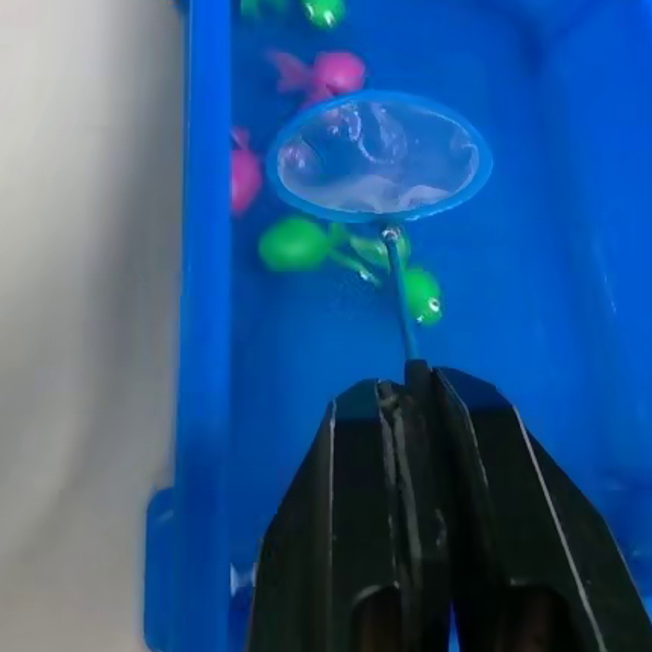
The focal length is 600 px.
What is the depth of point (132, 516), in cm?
16.3
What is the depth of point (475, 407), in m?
0.073
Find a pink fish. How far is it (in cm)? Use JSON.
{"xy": [335, 72], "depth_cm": 21.3}
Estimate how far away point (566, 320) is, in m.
0.236
